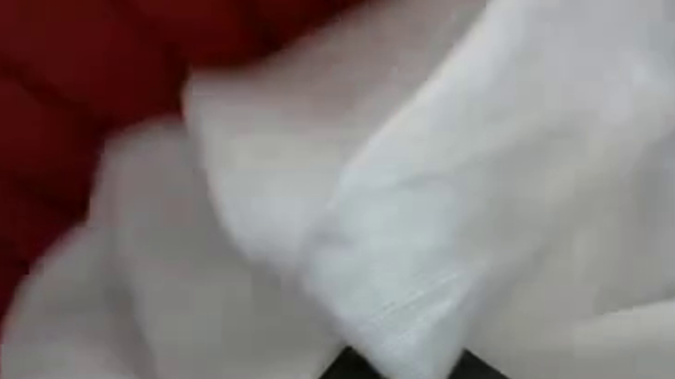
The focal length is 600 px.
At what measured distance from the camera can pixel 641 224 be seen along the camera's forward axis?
16.9 cm

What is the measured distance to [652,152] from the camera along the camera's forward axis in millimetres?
169

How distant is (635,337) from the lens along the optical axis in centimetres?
16.0

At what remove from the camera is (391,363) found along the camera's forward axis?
81mm

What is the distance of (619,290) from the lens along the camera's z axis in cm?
16.7

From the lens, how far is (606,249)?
0.17 metres

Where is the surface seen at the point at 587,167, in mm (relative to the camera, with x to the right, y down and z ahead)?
(69, -6, 165)

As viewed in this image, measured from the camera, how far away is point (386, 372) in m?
0.08

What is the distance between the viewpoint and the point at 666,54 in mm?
173

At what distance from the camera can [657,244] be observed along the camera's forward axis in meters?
0.17
